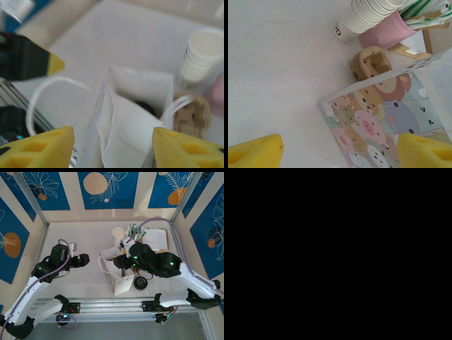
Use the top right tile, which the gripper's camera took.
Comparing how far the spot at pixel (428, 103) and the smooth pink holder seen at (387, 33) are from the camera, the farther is the smooth pink holder seen at (387, 33).
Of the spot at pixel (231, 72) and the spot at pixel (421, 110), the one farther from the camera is the spot at pixel (231, 72).
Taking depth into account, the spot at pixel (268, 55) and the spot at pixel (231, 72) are 8.2 cm apart.
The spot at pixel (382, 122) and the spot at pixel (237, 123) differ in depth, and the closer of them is the spot at pixel (382, 122).
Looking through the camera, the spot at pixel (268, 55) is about 33.7 cm away.
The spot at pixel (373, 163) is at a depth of 27.2 cm.
